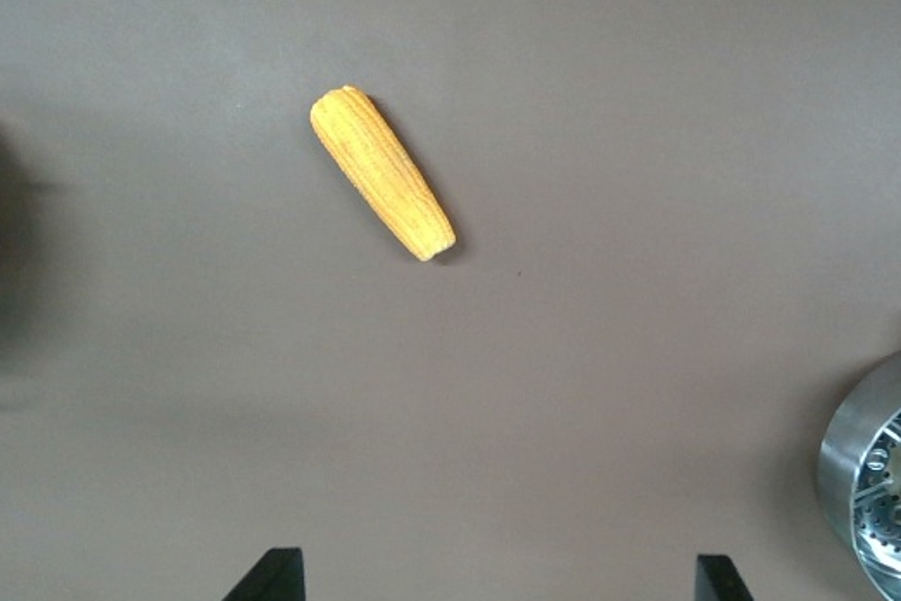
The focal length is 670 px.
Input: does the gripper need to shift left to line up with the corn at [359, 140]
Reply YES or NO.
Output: YES
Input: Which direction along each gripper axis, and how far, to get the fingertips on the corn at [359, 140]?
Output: left: 13.7 cm, up: 16.3 cm, forward: 38.9 cm
